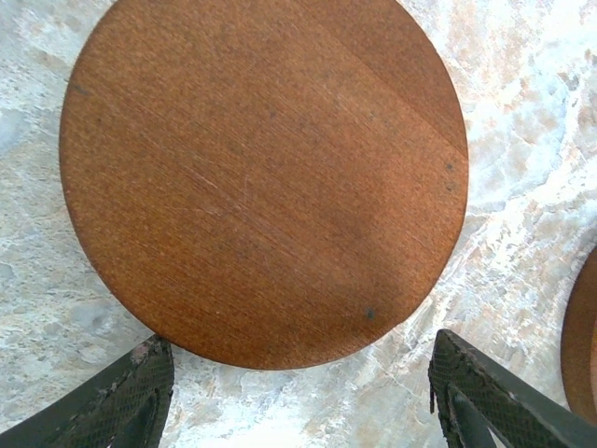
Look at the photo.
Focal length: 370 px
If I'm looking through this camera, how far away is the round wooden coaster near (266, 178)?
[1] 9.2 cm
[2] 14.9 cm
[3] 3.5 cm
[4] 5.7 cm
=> 1
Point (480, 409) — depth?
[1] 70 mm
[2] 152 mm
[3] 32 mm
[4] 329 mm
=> 1
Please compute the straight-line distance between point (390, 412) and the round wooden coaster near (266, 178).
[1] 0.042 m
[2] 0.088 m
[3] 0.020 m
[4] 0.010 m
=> 2
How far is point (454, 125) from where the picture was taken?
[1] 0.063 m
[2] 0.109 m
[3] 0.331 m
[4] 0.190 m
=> 2
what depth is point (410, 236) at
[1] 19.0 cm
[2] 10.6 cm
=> 2
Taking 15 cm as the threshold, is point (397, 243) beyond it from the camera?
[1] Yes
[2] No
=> 2
